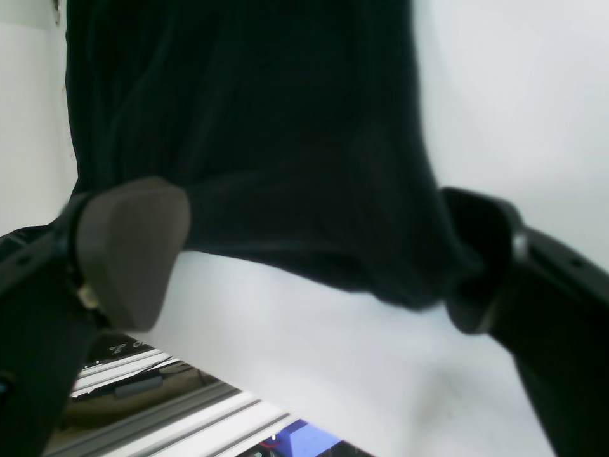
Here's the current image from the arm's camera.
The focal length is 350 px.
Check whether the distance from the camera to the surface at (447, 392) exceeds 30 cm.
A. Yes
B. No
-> B
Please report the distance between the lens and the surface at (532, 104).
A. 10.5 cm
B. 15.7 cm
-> A
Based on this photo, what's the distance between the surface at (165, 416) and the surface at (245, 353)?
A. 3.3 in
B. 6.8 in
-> B
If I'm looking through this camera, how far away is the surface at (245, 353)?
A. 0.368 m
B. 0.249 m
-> B
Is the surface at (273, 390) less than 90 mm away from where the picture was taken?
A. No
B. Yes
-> A
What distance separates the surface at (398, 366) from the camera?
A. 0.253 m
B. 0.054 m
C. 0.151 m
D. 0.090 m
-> C
